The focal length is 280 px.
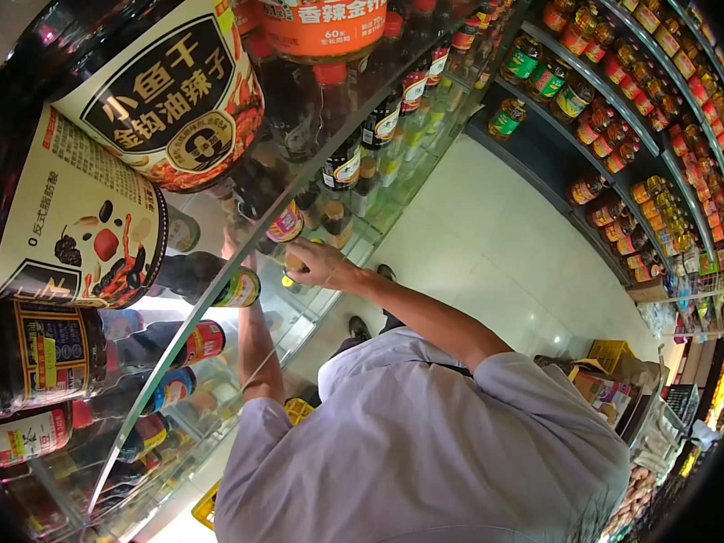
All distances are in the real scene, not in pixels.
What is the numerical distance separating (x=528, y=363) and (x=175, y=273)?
429 millimetres

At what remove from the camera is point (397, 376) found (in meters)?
0.392

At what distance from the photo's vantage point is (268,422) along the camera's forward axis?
0.323m

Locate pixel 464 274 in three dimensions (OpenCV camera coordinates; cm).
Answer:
(53.9, 2.2, 139.9)

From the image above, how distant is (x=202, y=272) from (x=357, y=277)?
0.256 meters

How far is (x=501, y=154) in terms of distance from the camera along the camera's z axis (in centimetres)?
145.0

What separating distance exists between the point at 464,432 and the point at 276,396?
0.288 metres

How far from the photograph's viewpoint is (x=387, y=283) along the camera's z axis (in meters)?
0.446

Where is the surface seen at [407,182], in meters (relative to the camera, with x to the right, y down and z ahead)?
(0.182, -0.343, 1.035)

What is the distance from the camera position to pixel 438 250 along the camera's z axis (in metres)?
1.425

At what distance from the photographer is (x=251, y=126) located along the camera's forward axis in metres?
0.089

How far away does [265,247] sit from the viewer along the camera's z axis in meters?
0.537

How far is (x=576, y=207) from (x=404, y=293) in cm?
165.4

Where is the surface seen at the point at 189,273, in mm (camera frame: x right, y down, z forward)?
(-192, 6, 269)

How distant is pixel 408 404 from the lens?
1.060 feet

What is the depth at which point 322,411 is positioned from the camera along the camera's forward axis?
39.5 centimetres
